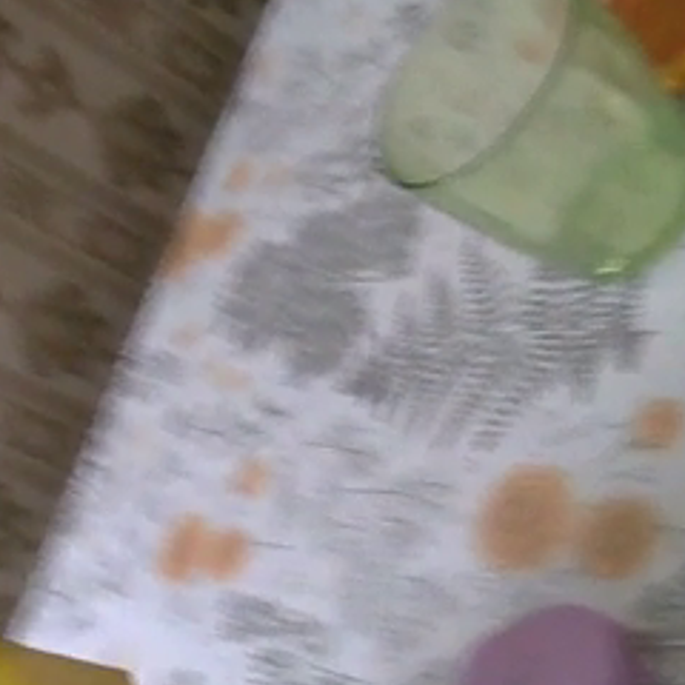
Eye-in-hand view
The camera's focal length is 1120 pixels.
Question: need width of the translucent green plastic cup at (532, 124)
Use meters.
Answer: Around 0.071 meters, I'd say.

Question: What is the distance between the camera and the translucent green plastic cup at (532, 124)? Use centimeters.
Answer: The depth is 32.7 centimeters.

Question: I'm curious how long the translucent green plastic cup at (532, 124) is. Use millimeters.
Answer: Roughly 111 millimeters at its longest.

